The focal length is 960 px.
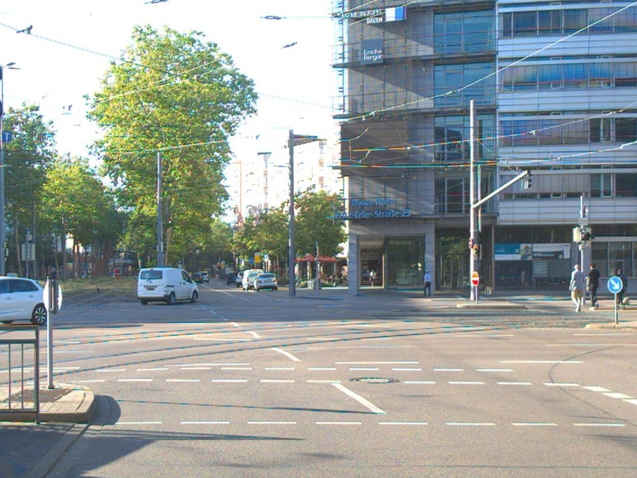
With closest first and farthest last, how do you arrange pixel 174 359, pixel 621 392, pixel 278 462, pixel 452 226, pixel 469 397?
pixel 278 462 → pixel 469 397 → pixel 621 392 → pixel 174 359 → pixel 452 226

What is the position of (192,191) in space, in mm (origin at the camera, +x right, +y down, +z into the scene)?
(-10006, -3638, 75882)

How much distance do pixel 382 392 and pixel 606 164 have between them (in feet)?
169

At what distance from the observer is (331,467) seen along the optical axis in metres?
7.83

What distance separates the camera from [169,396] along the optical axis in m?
12.2

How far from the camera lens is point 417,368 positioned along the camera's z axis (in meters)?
16.0

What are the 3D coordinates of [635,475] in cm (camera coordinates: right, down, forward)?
(249, 178, 768)

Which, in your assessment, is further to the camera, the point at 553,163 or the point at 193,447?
the point at 553,163

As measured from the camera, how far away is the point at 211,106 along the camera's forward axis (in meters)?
66.2

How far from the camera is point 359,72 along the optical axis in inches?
2529

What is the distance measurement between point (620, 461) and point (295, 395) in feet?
16.6

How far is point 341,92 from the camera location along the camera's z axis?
64.4 m

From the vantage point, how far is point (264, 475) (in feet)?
24.5

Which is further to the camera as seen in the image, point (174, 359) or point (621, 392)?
point (174, 359)

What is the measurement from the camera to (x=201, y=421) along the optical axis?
33.0 ft

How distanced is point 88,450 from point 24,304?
72.7 feet

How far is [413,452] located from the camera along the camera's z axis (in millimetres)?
8475

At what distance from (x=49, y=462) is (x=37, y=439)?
108 centimetres

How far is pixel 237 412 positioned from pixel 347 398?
5.87 ft

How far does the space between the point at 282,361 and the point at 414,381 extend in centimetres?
354

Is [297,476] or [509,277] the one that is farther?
[509,277]

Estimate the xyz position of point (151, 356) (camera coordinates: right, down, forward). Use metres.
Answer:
(-3.24, 2.17, 18.37)

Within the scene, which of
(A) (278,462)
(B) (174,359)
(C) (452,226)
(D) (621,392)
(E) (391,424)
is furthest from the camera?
(C) (452,226)
